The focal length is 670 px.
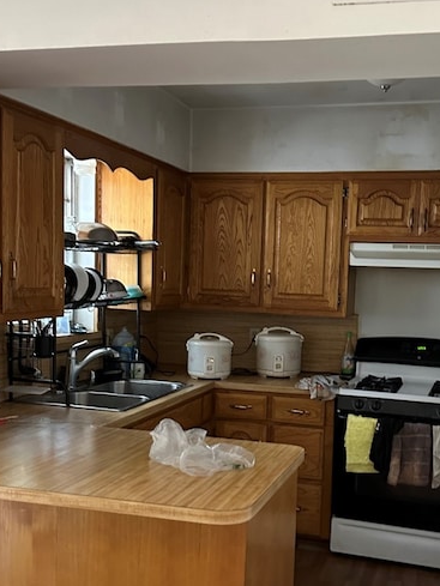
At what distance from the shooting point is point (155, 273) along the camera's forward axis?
3785 mm

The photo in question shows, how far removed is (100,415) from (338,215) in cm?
183

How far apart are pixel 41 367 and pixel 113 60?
1.71m

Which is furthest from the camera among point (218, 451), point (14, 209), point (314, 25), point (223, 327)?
point (223, 327)

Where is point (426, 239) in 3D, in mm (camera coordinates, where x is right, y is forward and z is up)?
(1128, 3614, 294)

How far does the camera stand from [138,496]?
1.74m

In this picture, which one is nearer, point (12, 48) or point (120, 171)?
point (12, 48)

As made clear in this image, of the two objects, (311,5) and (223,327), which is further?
(223,327)

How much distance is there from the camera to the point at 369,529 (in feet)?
11.3

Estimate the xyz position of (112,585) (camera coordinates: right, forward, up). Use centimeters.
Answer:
(-30, 183, -81)

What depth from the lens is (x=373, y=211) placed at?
3753 millimetres

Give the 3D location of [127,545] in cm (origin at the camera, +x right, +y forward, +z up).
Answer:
(-25, 181, -69)

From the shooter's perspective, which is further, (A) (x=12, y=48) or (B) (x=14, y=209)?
(B) (x=14, y=209)

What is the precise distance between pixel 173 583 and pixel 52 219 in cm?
158

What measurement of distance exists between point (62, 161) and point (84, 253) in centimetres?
90

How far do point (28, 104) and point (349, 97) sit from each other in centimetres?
185

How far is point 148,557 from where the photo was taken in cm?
179

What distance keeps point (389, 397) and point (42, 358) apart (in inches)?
67.9

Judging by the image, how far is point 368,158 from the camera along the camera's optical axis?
3.81m

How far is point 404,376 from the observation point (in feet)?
12.7

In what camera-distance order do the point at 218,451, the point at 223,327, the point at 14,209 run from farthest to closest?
1. the point at 223,327
2. the point at 14,209
3. the point at 218,451

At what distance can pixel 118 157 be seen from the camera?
335cm

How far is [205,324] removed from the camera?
443 cm
